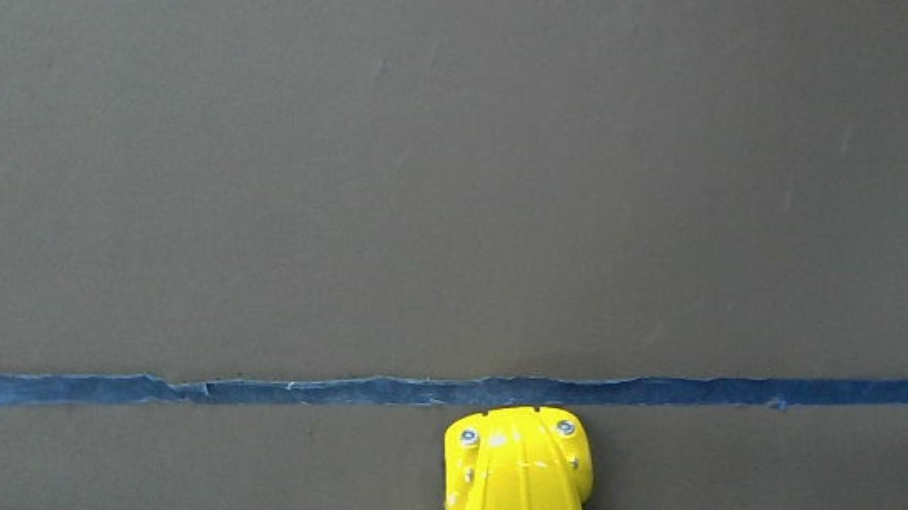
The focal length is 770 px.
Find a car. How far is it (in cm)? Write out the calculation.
Position in the image: (517, 460)
Edge pixels: (445, 480), (592, 480)
Apparent span = 592 - 445 = 147 px
Physical span: about 4.7 cm
Depth = focal length * physical span / apparent span = 770 * 4.7 / 147 = 24.6 cm
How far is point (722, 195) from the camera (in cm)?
28.2
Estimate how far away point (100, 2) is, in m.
0.25
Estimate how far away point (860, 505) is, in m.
0.29
